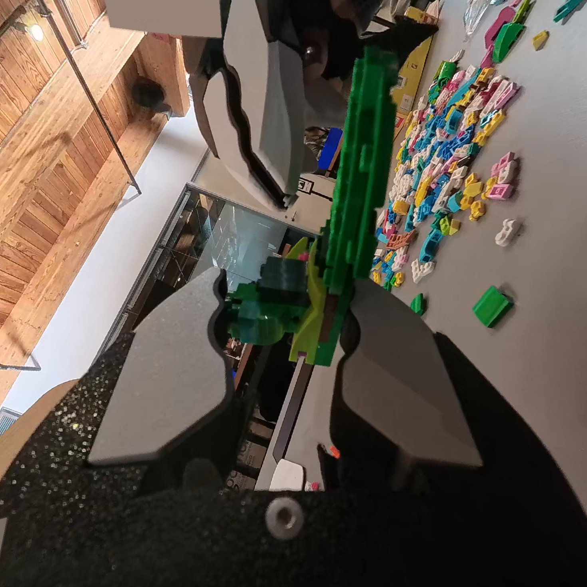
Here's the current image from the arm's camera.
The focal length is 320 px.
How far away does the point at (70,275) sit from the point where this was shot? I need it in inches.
Looking through the camera, the point at (70,275) is about 145.8 in away.
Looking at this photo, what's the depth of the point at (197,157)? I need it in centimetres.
In this image, the depth of the point at (197,157) is roughly 448.4 cm.
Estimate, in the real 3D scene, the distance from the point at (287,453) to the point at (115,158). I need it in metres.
distance from the point at (287,453) to the point at (115,158) is roughly 4.820 m
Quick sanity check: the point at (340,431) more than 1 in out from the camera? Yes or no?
yes
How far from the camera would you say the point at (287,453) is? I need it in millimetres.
In this image, the depth of the point at (287,453) is roughly 466 mm.
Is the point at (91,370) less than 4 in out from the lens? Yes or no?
yes
